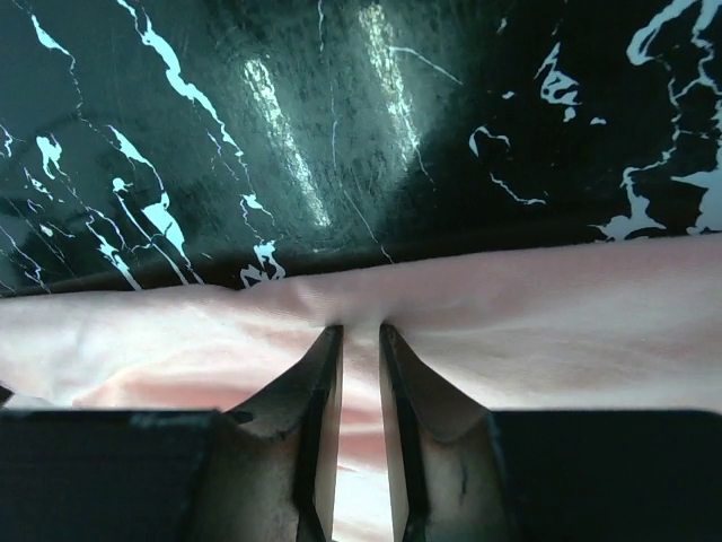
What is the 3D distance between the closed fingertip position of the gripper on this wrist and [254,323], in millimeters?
46

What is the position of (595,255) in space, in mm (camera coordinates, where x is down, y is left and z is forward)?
(-5, -53, 102)

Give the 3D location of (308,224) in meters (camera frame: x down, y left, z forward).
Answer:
(-0.015, 0.017, 0.131)

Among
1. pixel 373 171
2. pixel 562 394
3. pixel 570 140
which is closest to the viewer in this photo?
pixel 570 140

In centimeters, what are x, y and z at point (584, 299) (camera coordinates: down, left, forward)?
(0.6, -5.4, 10.9)

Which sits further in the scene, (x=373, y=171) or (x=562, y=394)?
(x=562, y=394)

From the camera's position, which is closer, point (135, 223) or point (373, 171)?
point (373, 171)

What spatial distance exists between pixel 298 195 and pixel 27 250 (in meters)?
0.175

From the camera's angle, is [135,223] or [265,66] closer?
[265,66]

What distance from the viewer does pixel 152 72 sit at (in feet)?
0.381

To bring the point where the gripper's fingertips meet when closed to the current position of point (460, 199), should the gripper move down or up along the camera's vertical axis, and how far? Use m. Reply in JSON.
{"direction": "up", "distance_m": 0.038}

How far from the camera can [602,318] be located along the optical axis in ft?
0.363

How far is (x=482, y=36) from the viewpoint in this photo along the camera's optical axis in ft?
0.269

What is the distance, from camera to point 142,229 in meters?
0.166

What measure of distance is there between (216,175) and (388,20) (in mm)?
71

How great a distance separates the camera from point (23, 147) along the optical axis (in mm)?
161

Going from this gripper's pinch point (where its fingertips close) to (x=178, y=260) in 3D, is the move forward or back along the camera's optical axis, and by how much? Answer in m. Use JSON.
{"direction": "forward", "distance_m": 0.022}

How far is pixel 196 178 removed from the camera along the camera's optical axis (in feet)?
0.449

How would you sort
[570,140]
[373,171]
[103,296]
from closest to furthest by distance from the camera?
1. [570,140]
2. [373,171]
3. [103,296]

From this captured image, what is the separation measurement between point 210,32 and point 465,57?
0.060 metres

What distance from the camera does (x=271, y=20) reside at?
0.312ft

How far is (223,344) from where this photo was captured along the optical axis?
193 millimetres

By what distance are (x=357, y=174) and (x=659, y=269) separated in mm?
73

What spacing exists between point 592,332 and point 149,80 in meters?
0.136

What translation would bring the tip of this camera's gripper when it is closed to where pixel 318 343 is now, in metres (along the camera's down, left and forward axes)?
(-0.001, 0.011, -0.027)

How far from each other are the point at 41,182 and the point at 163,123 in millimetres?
83

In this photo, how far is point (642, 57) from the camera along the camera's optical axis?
0.075 m
